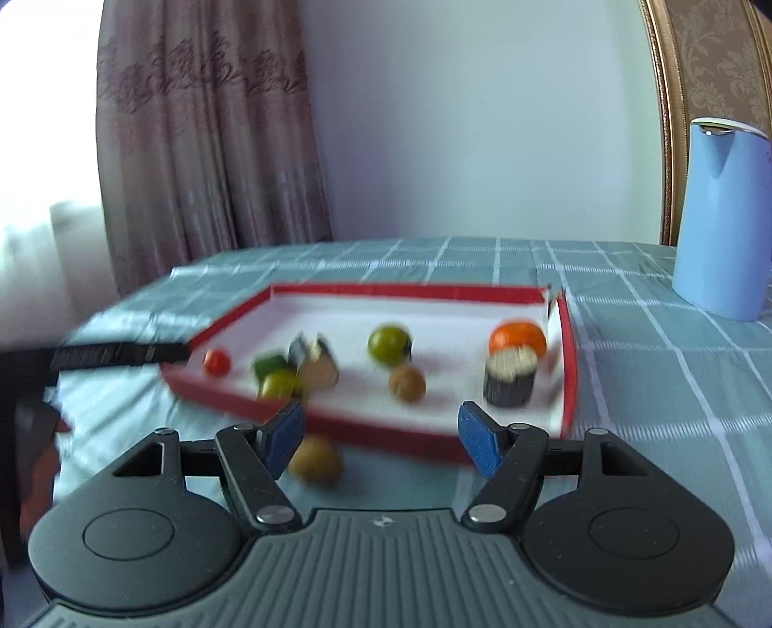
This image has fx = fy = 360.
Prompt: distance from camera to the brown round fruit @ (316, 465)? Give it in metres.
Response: ~0.181 metres

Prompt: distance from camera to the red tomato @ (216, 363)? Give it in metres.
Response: ~0.294 metres

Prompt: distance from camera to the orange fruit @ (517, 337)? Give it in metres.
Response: ~0.248 metres

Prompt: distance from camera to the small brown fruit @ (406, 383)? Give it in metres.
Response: ~0.237 metres

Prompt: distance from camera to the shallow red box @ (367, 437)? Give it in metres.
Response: ~0.197 metres

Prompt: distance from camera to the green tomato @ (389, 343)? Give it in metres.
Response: ~0.276 metres

